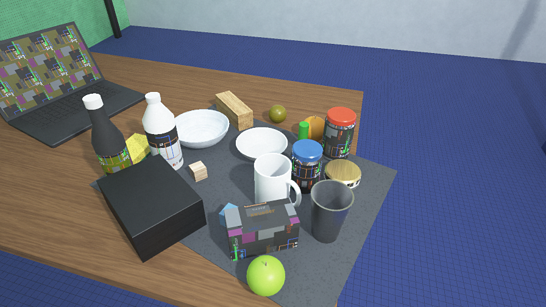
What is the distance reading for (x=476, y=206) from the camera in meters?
1.681

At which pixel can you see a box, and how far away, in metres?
(153,205), 0.578 metres

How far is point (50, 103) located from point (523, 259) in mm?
2009

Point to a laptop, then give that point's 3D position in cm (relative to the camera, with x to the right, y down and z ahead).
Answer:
[55,84], at (-69.0, -21.7, 99.1)

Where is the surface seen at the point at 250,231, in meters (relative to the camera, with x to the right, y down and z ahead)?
(-0.038, 0.134, 0.540)

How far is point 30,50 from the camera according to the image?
3.059 feet

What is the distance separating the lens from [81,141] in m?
0.855

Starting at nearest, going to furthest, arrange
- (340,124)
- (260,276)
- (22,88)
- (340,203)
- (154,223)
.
(260,276) → (154,223) → (340,203) → (340,124) → (22,88)

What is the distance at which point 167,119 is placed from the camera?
0.687m

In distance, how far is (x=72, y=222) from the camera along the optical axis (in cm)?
64.2

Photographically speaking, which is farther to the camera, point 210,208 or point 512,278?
point 512,278

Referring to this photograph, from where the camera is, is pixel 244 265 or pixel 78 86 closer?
pixel 244 265

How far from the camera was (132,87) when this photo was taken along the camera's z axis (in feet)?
3.608

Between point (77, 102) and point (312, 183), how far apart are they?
0.799 metres

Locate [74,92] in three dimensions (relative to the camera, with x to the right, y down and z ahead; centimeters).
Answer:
(-66.0, -20.3, 103.8)

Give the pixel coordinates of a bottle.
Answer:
(106,137)

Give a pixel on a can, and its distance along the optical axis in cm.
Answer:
[343, 172], 72.1 cm

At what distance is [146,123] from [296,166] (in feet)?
1.108

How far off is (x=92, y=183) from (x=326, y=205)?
538 millimetres

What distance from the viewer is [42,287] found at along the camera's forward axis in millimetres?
1290

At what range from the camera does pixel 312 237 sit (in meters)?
0.622
